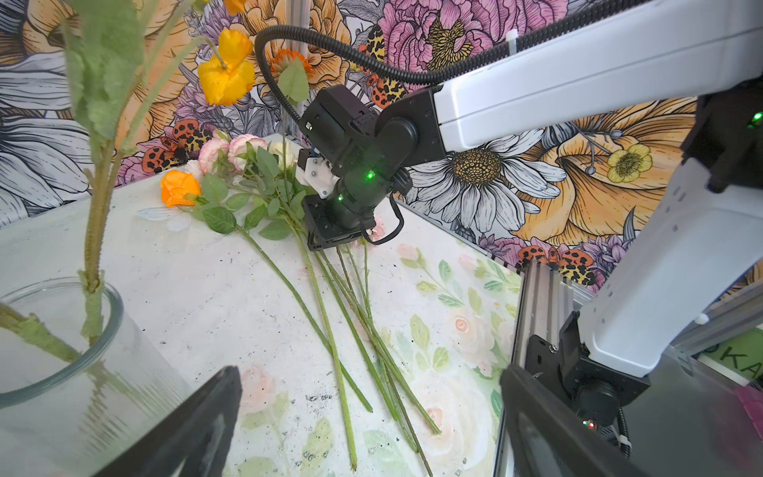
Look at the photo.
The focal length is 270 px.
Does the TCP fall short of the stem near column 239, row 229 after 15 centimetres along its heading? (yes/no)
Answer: yes
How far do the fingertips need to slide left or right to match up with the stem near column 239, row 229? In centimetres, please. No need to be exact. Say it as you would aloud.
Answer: twenty-three centimetres left
